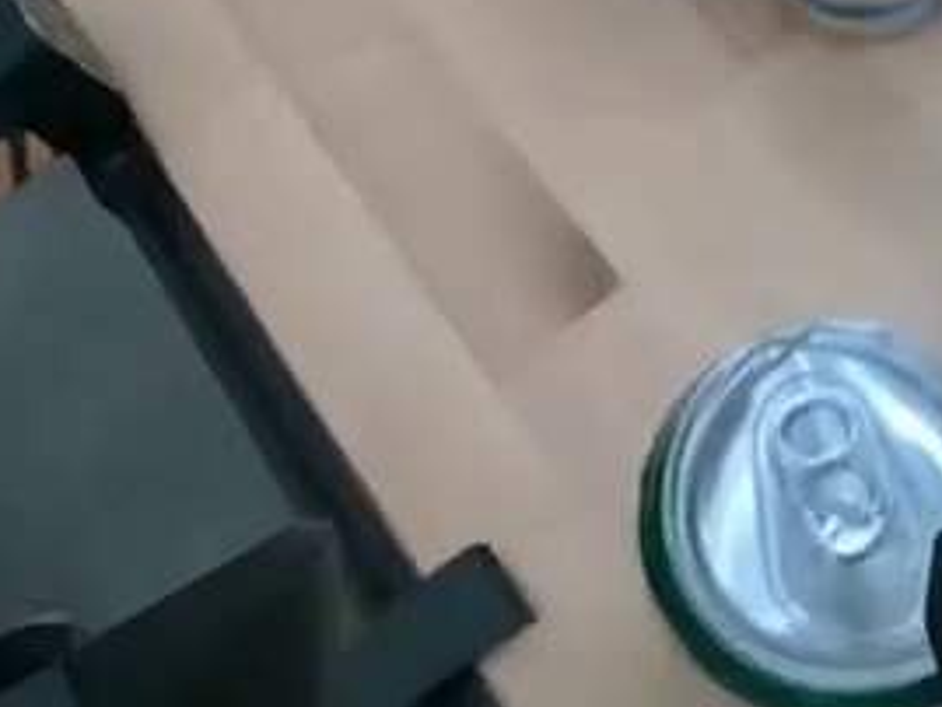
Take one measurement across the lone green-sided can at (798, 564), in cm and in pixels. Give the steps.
True span ≈ 5.8 cm
Endpoints: (719, 684), (931, 363)
Apparent span = sqrt((931 - 719)^2 + (684 - 363)^2) = 385 px
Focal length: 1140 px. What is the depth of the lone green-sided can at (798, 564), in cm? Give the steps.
Depth = focal length * true span / apparent span = 1140 * 5.8 / 385 = 17.2 cm
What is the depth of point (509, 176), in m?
0.335
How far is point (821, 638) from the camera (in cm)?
16.6
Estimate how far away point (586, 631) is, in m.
0.291
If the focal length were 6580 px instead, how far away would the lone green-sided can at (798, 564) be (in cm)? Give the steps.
Depth = focal length * true span / apparent span = 6580 * 5.8 / 385 = 99.1 cm
